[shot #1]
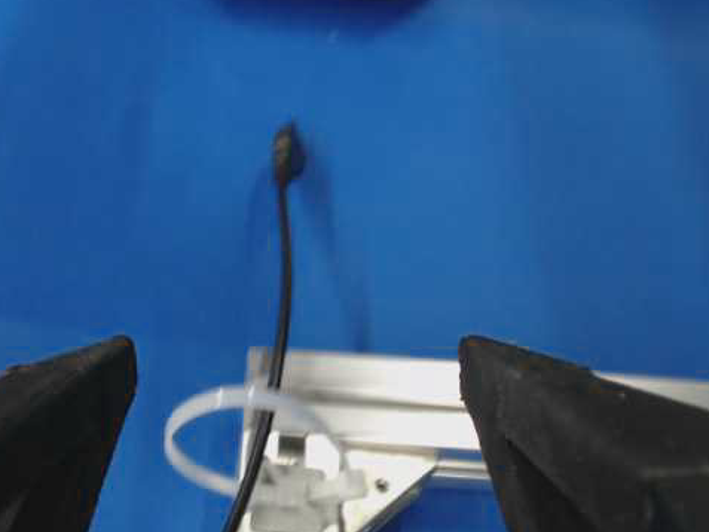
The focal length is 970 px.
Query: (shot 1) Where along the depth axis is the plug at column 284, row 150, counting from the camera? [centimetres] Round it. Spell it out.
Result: Thirty-five centimetres.
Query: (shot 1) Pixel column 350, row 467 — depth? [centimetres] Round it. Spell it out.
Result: Twenty-six centimetres.
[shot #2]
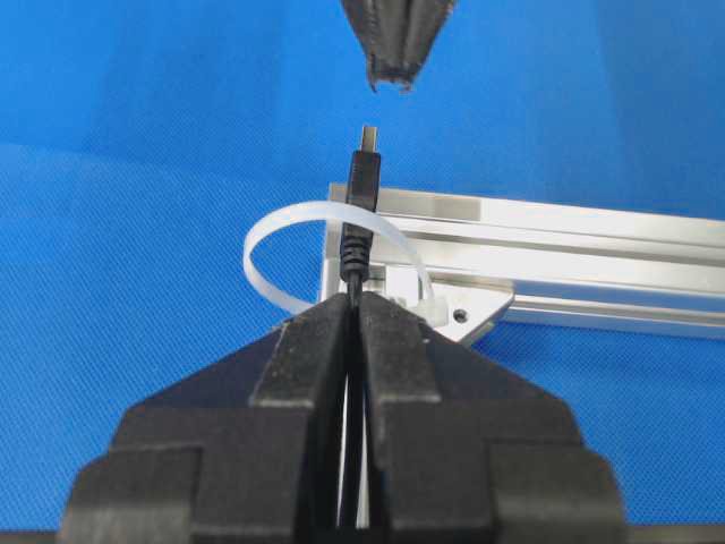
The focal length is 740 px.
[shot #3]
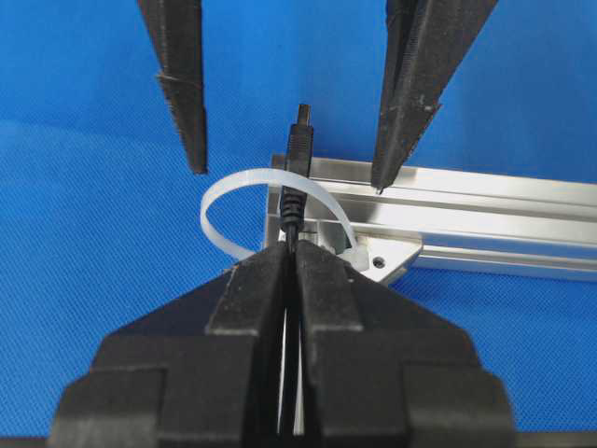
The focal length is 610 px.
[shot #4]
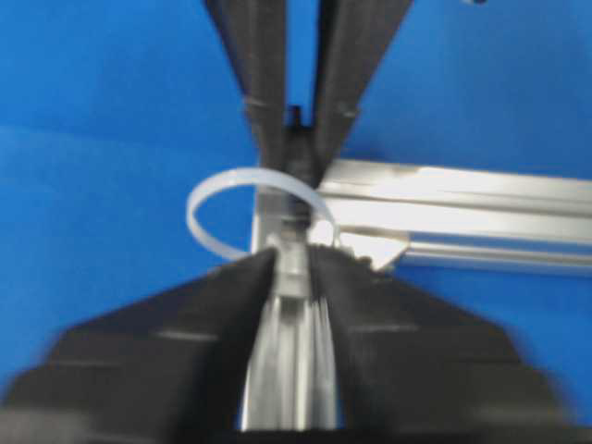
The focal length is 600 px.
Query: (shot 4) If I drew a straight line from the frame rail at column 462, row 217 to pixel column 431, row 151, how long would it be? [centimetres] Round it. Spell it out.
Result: Six centimetres.
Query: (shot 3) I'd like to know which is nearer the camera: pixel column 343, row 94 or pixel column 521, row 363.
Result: Pixel column 521, row 363.
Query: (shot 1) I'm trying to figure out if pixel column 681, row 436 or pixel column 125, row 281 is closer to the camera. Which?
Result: Pixel column 681, row 436.
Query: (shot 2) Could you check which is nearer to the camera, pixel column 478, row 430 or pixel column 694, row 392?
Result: Pixel column 478, row 430.
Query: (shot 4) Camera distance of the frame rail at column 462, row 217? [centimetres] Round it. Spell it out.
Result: Twenty-two centimetres.
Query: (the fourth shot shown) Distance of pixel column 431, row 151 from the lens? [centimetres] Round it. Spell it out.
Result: Twenty-eight centimetres.
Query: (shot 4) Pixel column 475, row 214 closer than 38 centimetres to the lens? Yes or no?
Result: Yes.
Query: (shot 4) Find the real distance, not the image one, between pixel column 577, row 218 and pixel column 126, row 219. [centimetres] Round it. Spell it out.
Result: Eighteen centimetres.
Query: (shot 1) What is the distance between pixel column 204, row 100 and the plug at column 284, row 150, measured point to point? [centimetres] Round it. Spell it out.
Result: Six centimetres.
